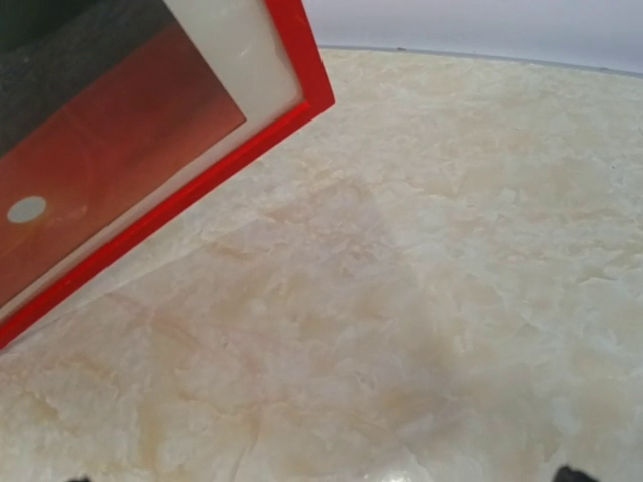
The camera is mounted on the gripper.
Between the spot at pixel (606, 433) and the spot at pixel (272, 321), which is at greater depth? The spot at pixel (272, 321).
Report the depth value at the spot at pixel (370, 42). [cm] 62.0 centimeters.
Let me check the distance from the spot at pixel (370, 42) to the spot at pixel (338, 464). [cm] 50.8 centimeters.
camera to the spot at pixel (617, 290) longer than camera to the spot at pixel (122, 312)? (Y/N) N.
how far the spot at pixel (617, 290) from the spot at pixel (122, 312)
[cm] 38.5 centimeters.
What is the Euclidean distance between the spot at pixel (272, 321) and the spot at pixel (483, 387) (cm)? 15.7 centimeters.
